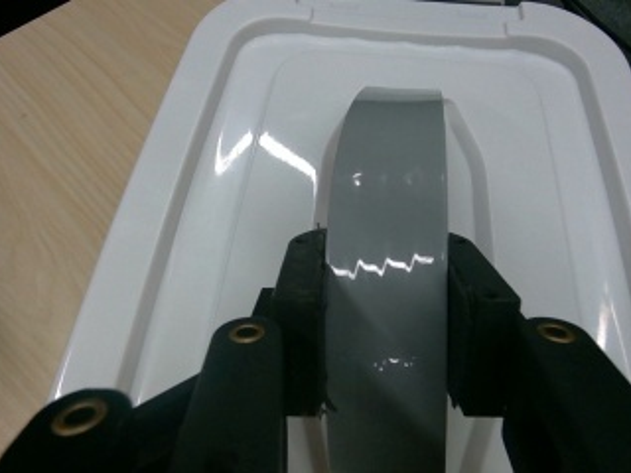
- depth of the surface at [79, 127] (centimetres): 32.0
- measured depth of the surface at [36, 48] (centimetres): 35.7
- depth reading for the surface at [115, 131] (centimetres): 31.7
